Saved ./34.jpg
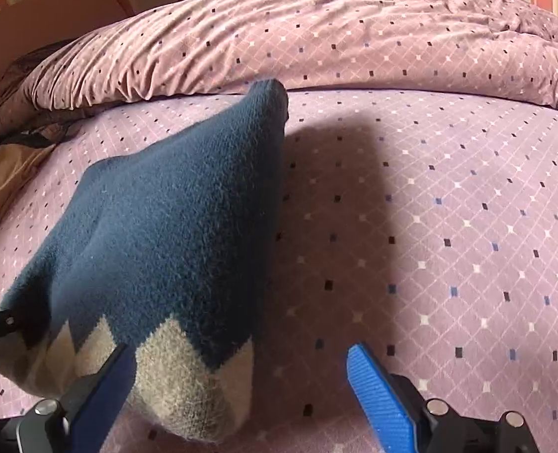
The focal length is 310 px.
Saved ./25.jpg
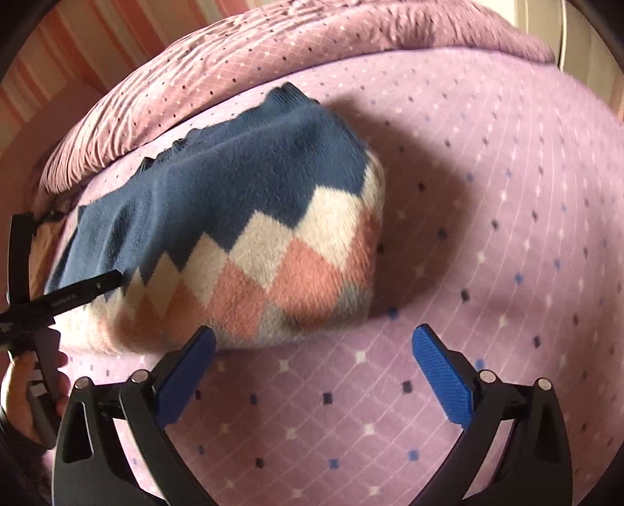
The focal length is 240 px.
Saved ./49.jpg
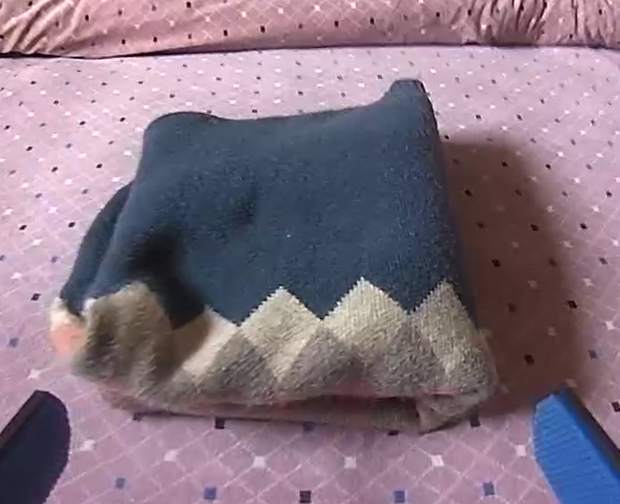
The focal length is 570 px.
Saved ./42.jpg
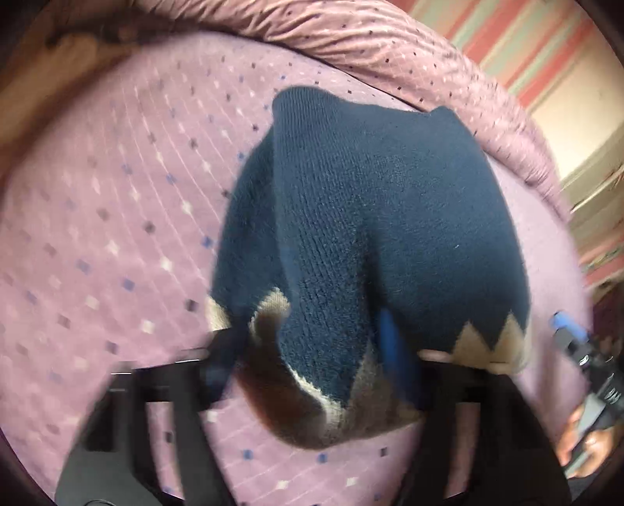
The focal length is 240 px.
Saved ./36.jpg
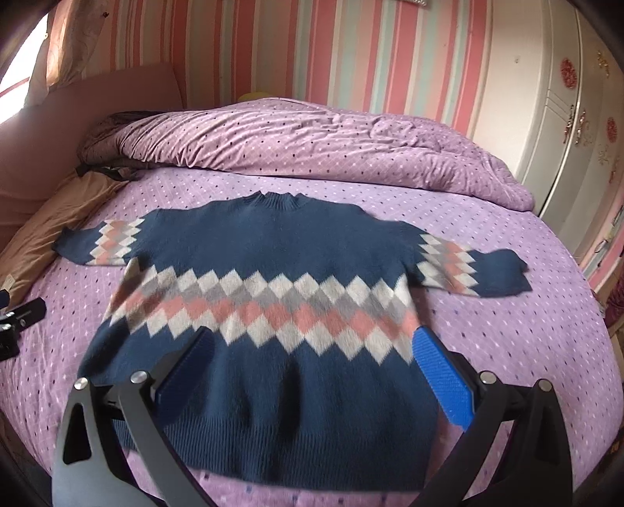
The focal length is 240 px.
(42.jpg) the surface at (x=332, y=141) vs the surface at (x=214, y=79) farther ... The surface at (x=214, y=79)
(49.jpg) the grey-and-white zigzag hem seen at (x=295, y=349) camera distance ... 284 millimetres
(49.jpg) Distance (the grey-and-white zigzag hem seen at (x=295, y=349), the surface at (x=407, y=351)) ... 56 millimetres
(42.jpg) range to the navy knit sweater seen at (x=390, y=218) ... 143 millimetres
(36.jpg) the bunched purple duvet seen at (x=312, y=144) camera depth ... 687 millimetres
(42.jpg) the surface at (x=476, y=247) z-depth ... 143 millimetres
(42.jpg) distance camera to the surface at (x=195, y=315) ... 140 millimetres
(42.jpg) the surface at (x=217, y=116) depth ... 223 millimetres
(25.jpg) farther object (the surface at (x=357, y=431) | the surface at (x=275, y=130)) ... The surface at (x=275, y=130)
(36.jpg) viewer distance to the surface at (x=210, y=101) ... 1366 millimetres
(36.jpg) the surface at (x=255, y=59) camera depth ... 1163 millimetres
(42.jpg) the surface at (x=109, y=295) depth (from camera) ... 122 millimetres
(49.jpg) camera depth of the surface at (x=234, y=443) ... 318 millimetres
